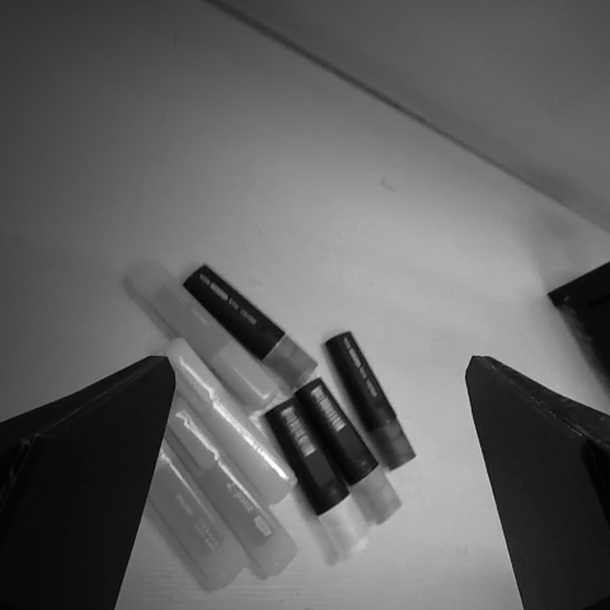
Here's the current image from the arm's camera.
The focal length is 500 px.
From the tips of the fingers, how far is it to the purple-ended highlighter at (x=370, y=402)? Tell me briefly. I estimate 8.5 inches.
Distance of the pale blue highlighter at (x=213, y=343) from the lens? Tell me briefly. Maybe 12.3 inches.
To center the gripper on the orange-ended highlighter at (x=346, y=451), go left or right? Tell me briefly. Hmm, right.
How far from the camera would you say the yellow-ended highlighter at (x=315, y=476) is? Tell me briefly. The yellow-ended highlighter at (x=315, y=476) sits about 12.3 inches away.
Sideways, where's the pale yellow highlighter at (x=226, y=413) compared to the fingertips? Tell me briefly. 2.4 inches left, approximately.
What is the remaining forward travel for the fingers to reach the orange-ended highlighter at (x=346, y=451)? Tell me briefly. About 2.1 inches along the axis.
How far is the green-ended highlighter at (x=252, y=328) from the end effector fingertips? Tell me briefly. I'd put it at 7.4 inches.
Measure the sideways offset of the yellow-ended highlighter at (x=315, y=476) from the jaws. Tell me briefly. From here, 0.3 inches left.
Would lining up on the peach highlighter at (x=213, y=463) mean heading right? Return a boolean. false
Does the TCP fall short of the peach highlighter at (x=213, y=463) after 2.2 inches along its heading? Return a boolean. false
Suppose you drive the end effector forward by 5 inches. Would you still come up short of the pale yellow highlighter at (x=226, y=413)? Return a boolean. false
